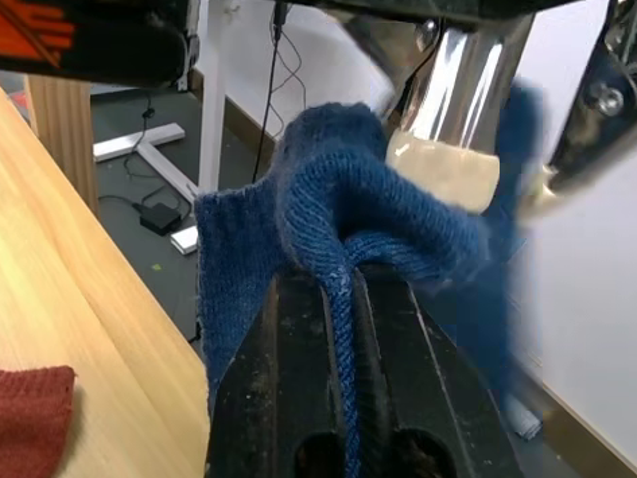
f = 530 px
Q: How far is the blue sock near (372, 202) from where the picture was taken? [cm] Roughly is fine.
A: around 9 cm
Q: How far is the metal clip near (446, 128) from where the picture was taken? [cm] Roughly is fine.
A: around 10 cm
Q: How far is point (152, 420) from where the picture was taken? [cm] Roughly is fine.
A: around 26 cm
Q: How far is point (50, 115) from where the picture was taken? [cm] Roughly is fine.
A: around 44 cm
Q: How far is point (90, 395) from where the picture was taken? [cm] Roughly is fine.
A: around 27 cm
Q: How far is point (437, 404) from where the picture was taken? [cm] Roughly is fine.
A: around 6 cm
